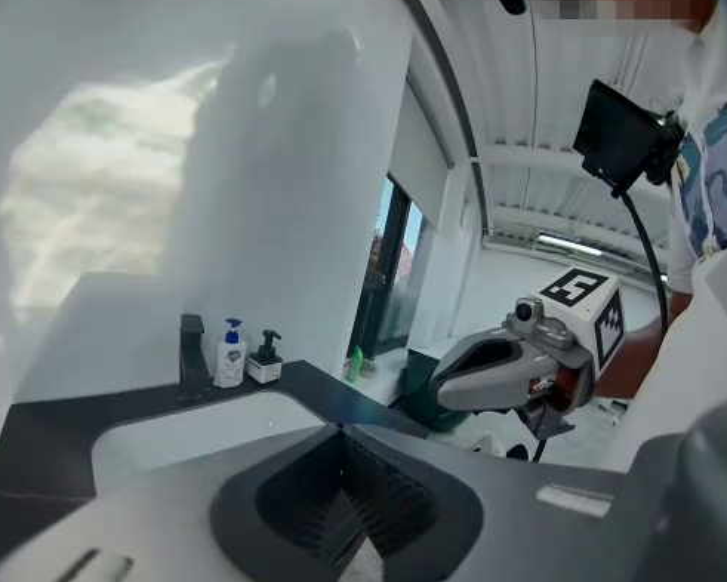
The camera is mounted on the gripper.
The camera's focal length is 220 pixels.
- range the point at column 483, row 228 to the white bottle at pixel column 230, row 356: 4.56 m
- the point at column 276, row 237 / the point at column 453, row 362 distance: 0.52 m
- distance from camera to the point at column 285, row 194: 0.55 m
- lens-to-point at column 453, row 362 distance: 0.20 m
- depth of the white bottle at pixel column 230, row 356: 0.44 m
